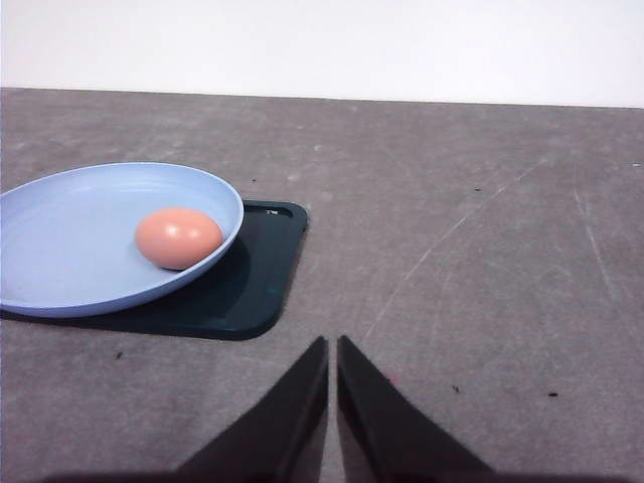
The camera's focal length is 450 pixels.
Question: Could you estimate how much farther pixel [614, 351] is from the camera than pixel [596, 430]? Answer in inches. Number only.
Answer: 1.7

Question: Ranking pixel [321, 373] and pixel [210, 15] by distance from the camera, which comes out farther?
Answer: pixel [210, 15]

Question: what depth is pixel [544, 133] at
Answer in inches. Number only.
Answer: 23.1

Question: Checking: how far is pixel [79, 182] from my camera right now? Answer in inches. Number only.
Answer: 15.7

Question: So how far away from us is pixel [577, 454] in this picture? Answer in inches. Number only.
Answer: 8.8

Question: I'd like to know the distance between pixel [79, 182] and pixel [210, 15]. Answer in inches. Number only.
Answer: 14.6

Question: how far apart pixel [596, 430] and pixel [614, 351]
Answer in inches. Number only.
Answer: 2.5

